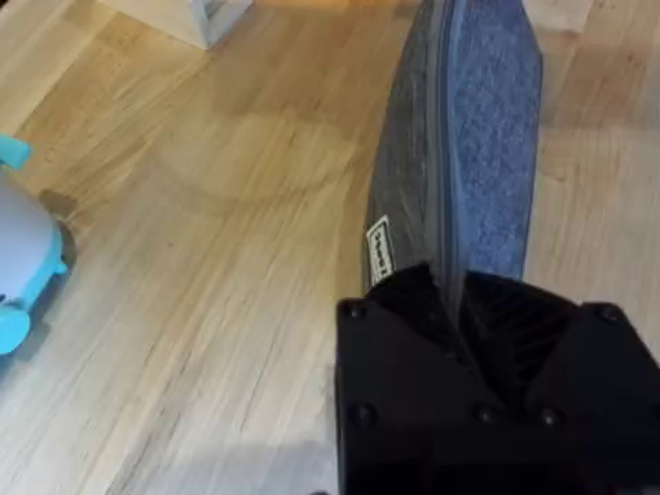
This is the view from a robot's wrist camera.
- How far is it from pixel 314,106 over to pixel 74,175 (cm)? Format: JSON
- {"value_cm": 16.2}
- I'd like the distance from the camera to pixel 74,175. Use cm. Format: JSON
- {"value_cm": 32.2}
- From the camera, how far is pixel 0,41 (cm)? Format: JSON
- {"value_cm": 37.6}
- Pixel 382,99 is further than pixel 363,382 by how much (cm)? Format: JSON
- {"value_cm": 22.1}
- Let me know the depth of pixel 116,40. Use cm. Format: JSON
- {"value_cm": 37.1}
